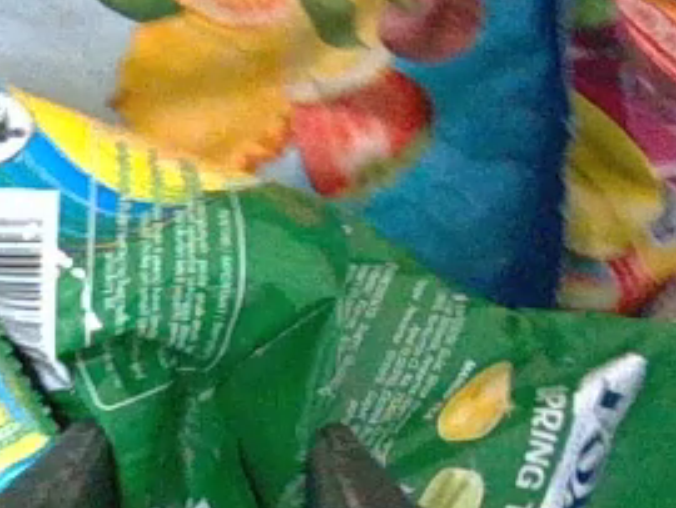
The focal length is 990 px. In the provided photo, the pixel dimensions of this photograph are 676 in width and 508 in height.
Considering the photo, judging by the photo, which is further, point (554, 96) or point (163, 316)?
point (554, 96)

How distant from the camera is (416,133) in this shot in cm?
19.9

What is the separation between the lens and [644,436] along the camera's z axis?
168 mm

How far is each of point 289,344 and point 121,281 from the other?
0.027 meters

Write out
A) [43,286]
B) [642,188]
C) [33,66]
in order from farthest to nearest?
[642,188] > [33,66] > [43,286]

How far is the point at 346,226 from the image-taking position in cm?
16.0

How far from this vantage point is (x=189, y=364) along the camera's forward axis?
14.5cm

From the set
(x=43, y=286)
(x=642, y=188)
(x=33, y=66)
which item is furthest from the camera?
(x=642, y=188)

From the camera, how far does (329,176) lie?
0.197 m

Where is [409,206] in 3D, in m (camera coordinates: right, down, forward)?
(0.014, -0.009, 0.202)

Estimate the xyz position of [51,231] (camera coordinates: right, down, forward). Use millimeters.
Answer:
(-42, -3, 141)

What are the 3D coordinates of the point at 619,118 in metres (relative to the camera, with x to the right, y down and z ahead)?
(0.058, -0.028, 0.211)

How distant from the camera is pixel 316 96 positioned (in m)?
0.192

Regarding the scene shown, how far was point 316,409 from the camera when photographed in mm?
149

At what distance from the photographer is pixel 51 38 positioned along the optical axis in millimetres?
174

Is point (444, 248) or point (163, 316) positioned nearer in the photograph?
point (163, 316)

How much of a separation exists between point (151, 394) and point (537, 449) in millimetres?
63

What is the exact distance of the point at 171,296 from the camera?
14.1cm

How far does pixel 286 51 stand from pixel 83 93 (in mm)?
38

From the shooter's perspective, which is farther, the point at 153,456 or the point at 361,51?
the point at 361,51

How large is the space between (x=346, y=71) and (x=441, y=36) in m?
0.019

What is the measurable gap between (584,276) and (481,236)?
1.10 inches
